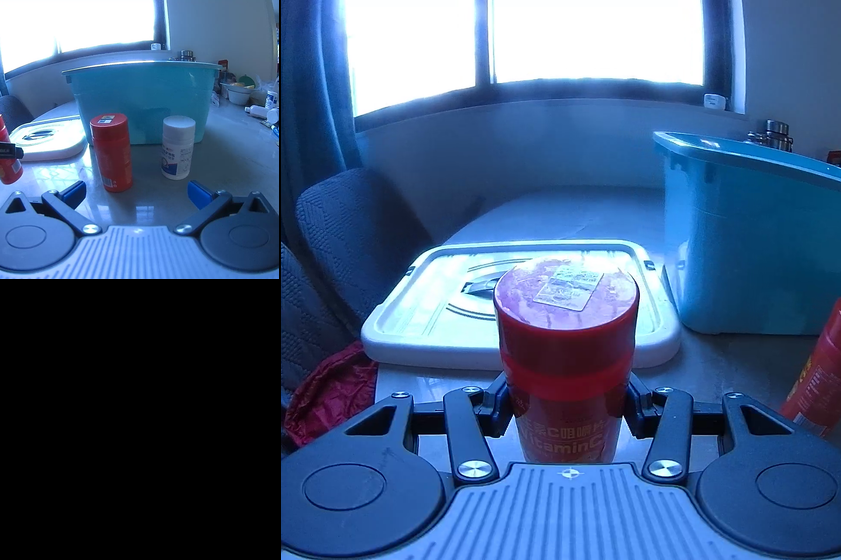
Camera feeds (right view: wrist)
Do you think point 399,455 or the red cloth at 335,388 is closer to the camera? point 399,455
Depth reading at point 777,158? 35.4 centimeters
Give me the depth of point 353,220. 68.6 centimeters
Which has more distance from the camera: point 830,420 or point 405,187? point 405,187
Along the viewing direction, how far away is point 574,146? 79.3 centimeters
I want to know how far point 654,199 is from the camera. 70.7 centimeters
